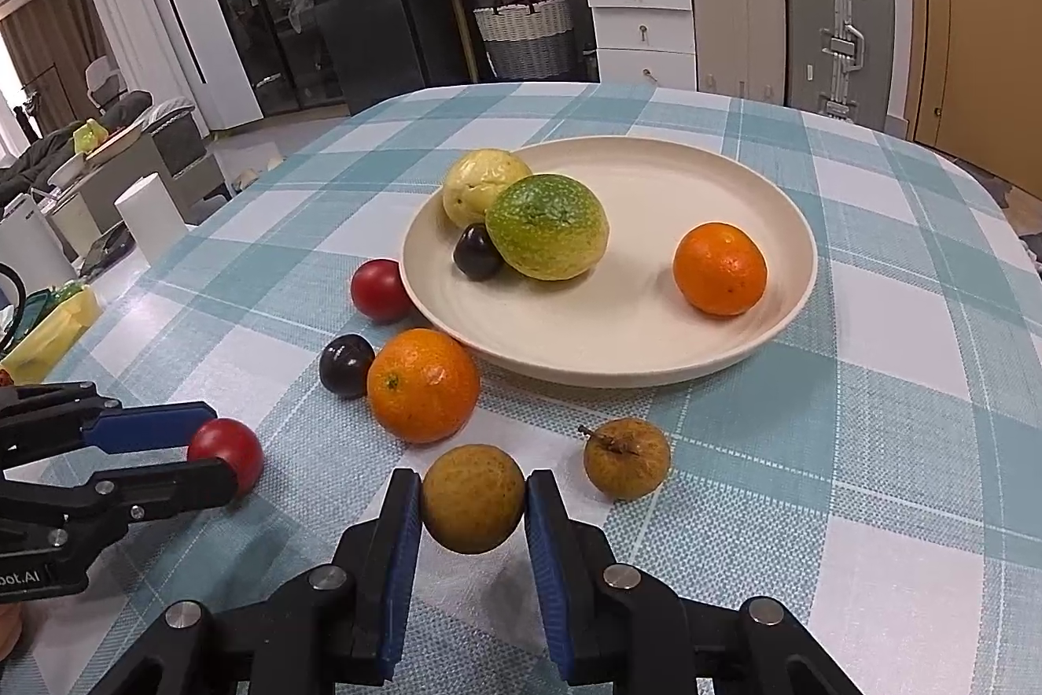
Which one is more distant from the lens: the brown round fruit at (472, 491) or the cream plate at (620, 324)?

cream plate

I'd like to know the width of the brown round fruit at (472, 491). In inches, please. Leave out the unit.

1

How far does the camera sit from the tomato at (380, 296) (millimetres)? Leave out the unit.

215

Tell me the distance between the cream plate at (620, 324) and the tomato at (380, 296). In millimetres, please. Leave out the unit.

107

